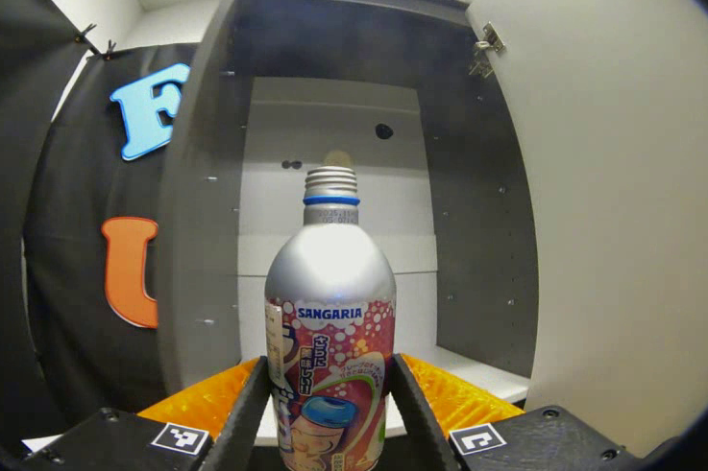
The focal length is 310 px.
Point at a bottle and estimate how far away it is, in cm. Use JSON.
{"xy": [330, 291], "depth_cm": 11.3}
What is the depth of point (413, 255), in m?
0.52
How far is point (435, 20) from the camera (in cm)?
33.8
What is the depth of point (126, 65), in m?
0.69
